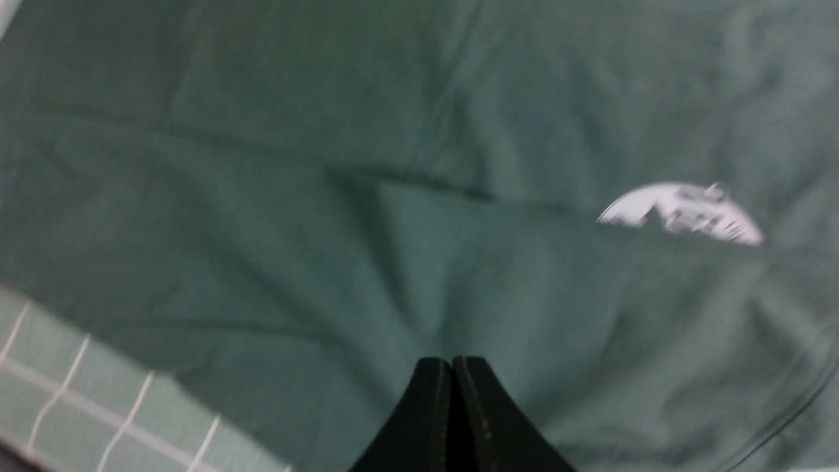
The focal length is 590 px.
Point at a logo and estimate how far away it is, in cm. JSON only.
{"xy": [681, 216], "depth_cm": 29.7}
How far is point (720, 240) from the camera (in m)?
0.290
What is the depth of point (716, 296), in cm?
28.1
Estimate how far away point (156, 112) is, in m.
0.373
